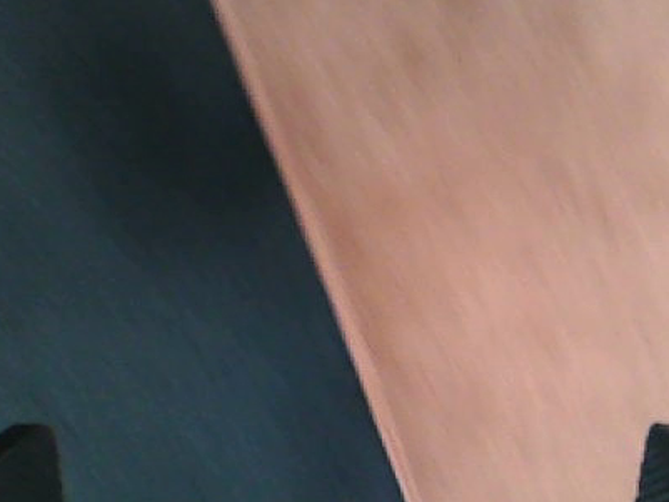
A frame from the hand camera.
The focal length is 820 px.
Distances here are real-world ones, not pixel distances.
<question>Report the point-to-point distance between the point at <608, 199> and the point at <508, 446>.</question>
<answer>About 8.8 cm, straight-line.</answer>
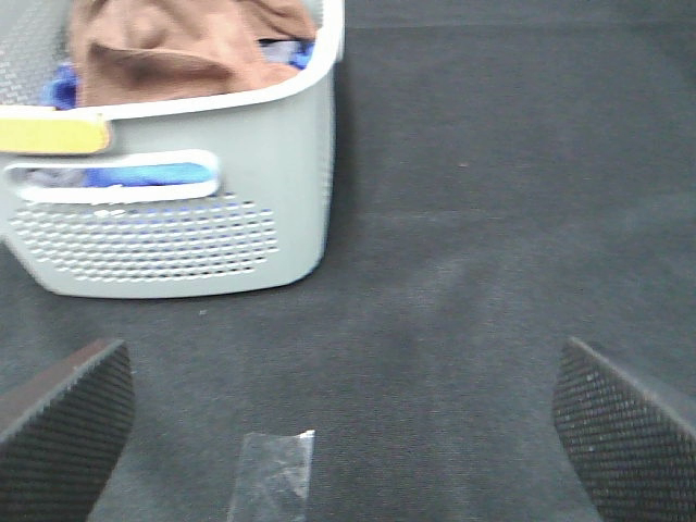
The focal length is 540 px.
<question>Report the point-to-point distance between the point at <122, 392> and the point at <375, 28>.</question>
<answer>About 66.4 cm, straight-line.</answer>
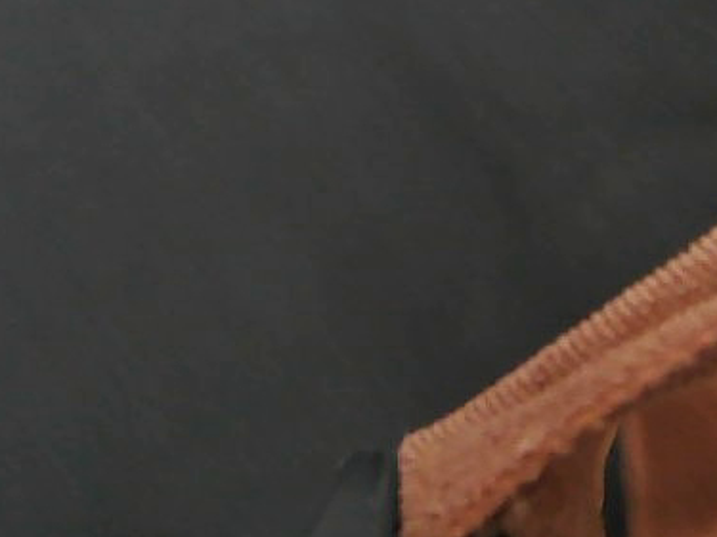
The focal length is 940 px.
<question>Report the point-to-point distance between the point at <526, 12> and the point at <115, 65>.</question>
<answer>About 22.5 cm, straight-line.</answer>
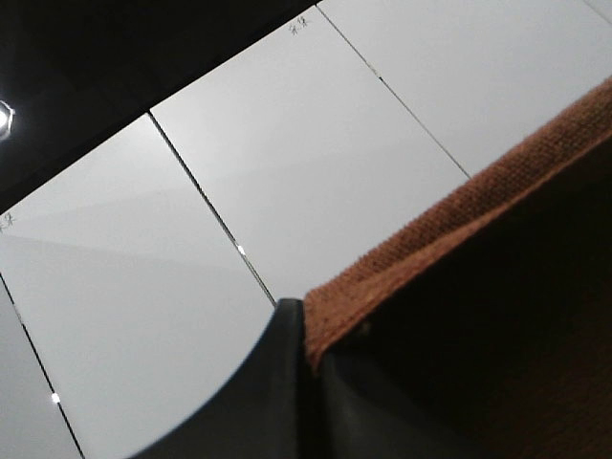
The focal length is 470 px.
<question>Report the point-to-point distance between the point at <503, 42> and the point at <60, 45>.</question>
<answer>About 138.7 cm, straight-line.</answer>
